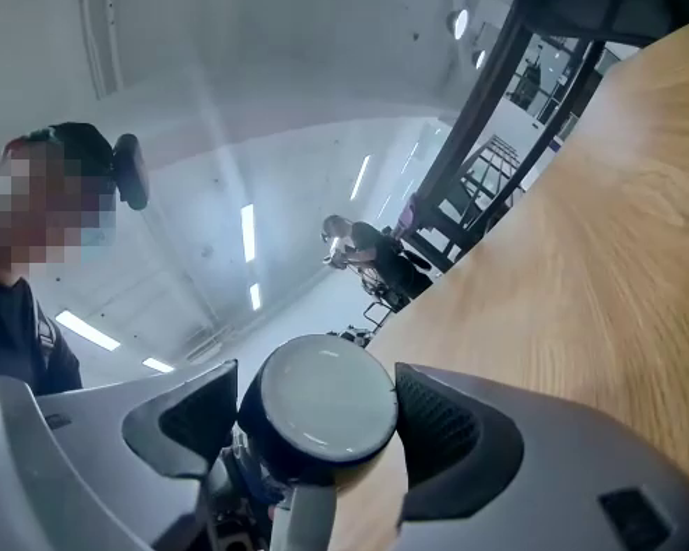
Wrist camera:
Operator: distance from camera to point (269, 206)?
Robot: 3.97 metres
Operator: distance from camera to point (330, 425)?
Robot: 0.08 metres
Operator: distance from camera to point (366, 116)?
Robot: 2.14 metres
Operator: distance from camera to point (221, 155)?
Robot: 2.52 metres
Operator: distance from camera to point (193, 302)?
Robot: 3.74 metres
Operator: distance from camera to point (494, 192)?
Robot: 1.76 metres
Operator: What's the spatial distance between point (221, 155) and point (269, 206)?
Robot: 1.53 metres
